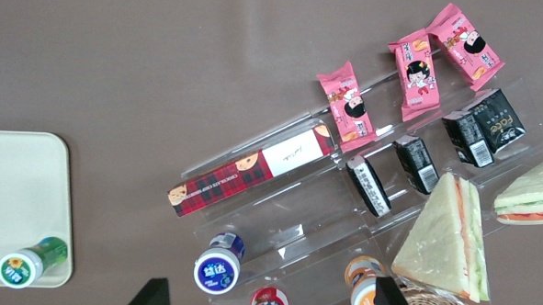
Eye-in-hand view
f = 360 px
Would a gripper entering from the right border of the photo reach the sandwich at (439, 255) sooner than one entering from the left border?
Yes
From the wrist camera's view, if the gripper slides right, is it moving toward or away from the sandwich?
Toward
